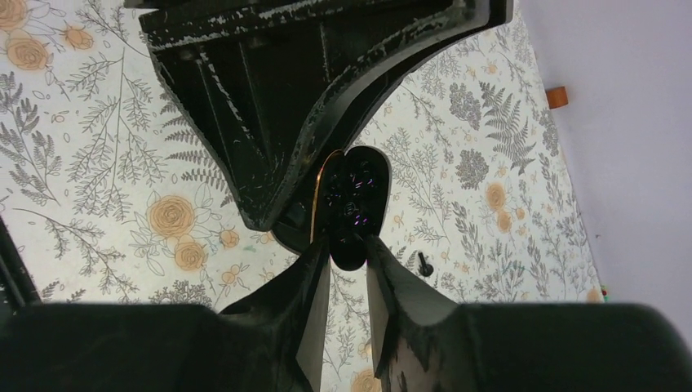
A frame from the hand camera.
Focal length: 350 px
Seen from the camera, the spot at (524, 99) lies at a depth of 559 mm.
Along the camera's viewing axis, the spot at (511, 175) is 537 mm out.
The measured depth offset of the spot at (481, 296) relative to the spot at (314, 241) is 362 mm.
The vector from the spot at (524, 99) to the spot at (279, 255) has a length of 454 mm.
